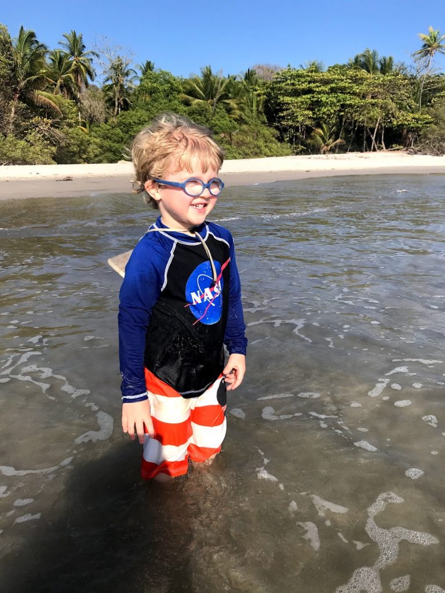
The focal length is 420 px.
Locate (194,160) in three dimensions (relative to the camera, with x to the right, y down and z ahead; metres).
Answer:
(-0.12, -0.58, 1.77)

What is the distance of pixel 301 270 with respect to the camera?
19.6 feet

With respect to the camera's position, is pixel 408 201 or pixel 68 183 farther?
pixel 68 183

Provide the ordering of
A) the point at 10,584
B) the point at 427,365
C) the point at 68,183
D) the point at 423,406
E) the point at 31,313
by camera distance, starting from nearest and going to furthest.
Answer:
the point at 10,584 → the point at 423,406 → the point at 427,365 → the point at 31,313 → the point at 68,183

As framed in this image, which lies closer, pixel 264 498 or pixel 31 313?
pixel 264 498

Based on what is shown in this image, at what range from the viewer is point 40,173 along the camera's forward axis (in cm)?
1950

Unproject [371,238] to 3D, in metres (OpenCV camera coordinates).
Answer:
(2.88, -1.13, 8.07)

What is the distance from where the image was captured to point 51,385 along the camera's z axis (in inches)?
120

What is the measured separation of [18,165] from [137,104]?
14.6m

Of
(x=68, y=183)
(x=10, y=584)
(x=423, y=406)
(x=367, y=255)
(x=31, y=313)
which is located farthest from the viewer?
(x=68, y=183)

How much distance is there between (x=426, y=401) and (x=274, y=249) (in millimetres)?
4815

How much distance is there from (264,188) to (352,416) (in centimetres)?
1703

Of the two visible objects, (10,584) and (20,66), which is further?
(20,66)

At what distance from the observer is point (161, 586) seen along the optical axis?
159cm

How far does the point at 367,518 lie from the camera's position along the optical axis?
1898 millimetres

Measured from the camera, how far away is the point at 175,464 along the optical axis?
6.63 ft

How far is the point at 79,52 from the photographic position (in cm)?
3516

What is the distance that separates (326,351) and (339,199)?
11973 millimetres

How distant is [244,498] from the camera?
201cm

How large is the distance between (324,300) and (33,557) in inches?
146

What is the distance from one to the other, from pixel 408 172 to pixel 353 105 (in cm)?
1241

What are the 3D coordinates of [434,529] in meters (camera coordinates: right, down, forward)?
(0.93, 1.01, 1.82)

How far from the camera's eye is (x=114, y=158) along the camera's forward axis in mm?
29719
